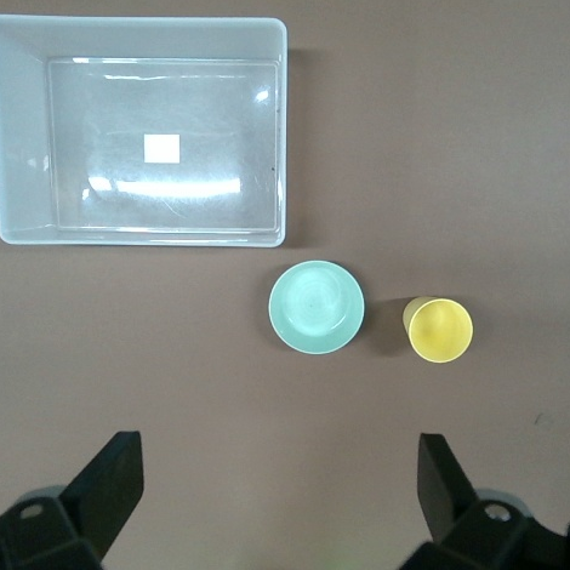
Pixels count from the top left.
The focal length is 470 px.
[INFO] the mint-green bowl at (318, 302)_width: 12.0 cm
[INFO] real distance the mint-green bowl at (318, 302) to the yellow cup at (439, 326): 16.0 cm
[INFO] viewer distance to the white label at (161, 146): 59.9 cm
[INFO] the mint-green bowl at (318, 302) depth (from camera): 63.0 cm
